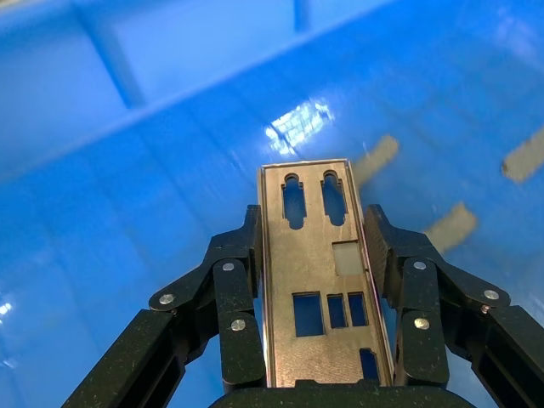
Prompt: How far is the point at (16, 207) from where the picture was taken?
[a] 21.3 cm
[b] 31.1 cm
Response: a

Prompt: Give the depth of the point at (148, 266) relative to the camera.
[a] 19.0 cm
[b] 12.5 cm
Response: a

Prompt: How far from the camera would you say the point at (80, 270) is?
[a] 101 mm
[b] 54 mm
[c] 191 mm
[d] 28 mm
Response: c

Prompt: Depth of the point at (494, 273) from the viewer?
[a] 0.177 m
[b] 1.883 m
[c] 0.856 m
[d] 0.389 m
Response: a

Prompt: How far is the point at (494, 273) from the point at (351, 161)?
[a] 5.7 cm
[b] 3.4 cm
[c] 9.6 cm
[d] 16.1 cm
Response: c

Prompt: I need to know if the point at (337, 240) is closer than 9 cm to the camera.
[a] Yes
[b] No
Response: b

